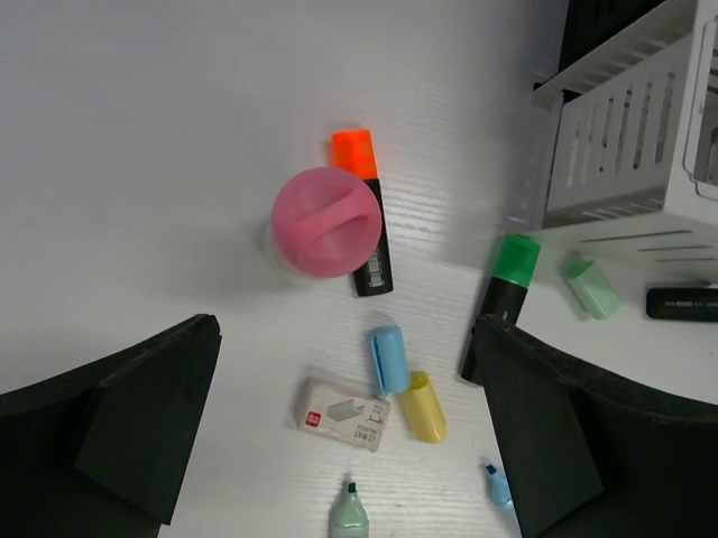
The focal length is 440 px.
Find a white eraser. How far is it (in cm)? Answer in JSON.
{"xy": [332, 411], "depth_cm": 27.0}
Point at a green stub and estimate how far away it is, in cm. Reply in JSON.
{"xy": [514, 268], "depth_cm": 29.6}
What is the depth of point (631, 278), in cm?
33.4
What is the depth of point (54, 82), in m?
0.252
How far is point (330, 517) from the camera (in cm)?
28.3
